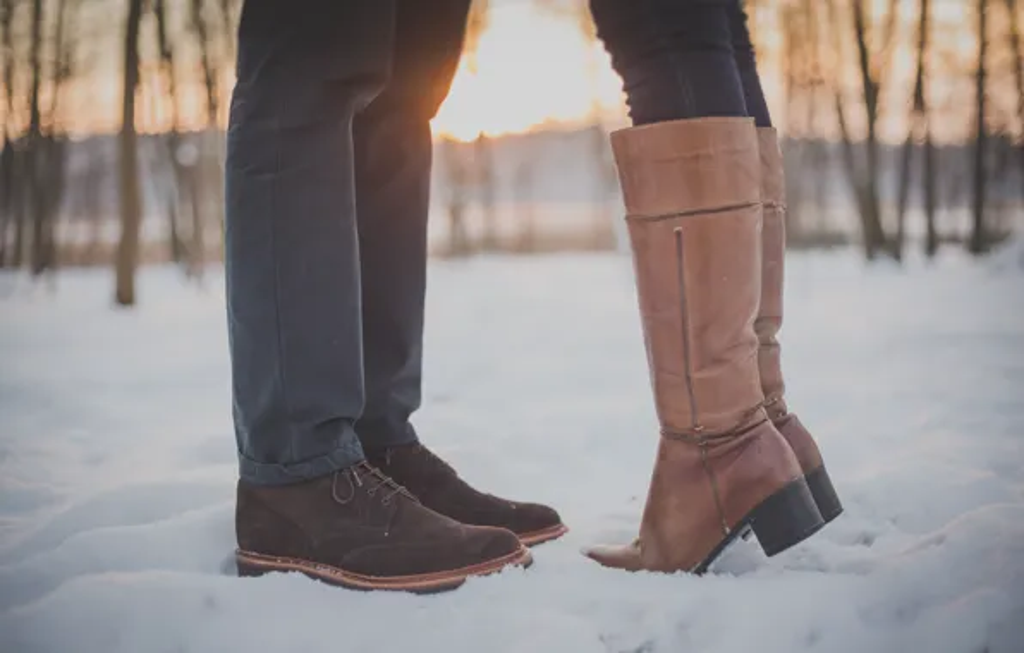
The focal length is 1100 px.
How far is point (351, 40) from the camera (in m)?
1.09
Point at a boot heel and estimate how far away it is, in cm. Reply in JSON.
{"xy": [786, 518], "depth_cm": 107.9}
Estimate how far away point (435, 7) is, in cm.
128.5
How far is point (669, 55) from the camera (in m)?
1.12
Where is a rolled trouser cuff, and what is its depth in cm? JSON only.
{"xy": [303, 466], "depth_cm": 110.8}
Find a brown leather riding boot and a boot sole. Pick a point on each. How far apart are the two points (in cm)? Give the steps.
Brown leather riding boot: pixel (705, 349), depth ≈ 110.2 cm
Boot sole: pixel (377, 581), depth ≈ 109.1 cm
Offset in the image plane ≈ 40.1 cm
Depth offset = 110.2 - 109.1 = 1.1 cm
Straight-line distance = sqrt(offset in the image plane^2 + depth offset^2) = sqrt(40.1^2 + 1.1^2) = 40.1 cm
